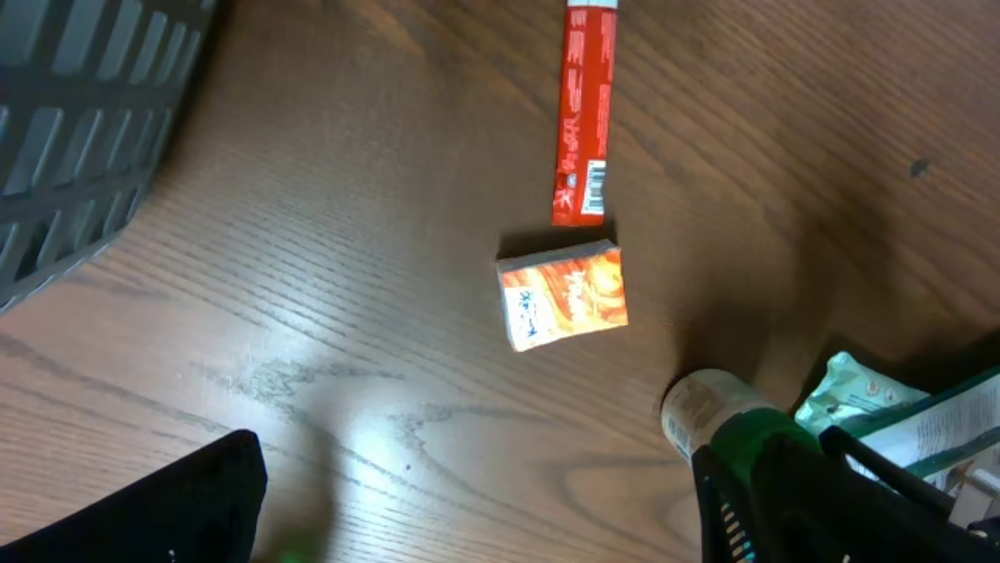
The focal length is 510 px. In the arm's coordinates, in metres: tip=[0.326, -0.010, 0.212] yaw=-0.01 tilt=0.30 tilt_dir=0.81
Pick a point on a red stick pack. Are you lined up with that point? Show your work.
Red stick pack: at (596, 71)
Spot straight below the gripper: (426, 250)
Error right in the picture ~ 0.097 m
Error up in the picture ~ 0.104 m
Picture right, in the arm's axes = (cos(yaw), sin(yaw)) = (cos(-0.01), sin(-0.01)) = (1.000, -0.010)
Picture up, in the arm's axes = (-sin(yaw), cos(yaw)) = (0.010, 1.000)
Move = error right * picture right + error up * picture up = 0.097 * (1.000, -0.010) + 0.104 * (0.010, 1.000) = (0.098, 0.103) m
Target = tip + move = (0.326, -0.010) + (0.098, 0.103) = (0.424, 0.093) m
Distance to move = sqrt(0.098**2 + 0.103**2) = 0.142 m
Lined up (within 0.02 m)? 0.142 >= 0.02, so no
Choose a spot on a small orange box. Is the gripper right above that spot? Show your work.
Small orange box: at (564, 283)
Spot straight below the gripper: (426, 250)
Error right in the picture ~ 0.077 m
Error up in the picture ~ -0.016 m
Picture right, in the arm's axes = (cos(yaw), sin(yaw)) = (cos(-0.01), sin(-0.01)) = (1.000, -0.010)
Picture up, in the arm's axes = (-sin(yaw), cos(yaw)) = (0.010, 1.000)
Move = error right * picture right + error up * picture up = 0.077 * (1.000, -0.010) + (-0.016) * (0.010, 1.000) = (0.077, -0.017) m
Target = tip + move = (0.326, -0.010) + (0.077, -0.017) = (0.403, -0.027) m
Distance to move = sqrt(0.077**2 + (-0.017)**2) = 0.079 m
Lined up (within 0.02 m)? 0.079 >= 0.02, so no
